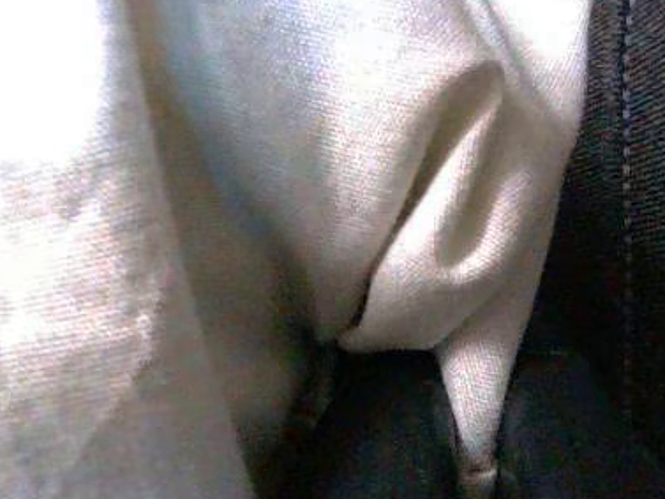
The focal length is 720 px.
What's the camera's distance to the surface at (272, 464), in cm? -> 7.4
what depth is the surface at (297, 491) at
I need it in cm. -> 6.5
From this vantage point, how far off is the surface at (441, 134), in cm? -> 6.5
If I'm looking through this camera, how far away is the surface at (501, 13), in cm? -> 7.2
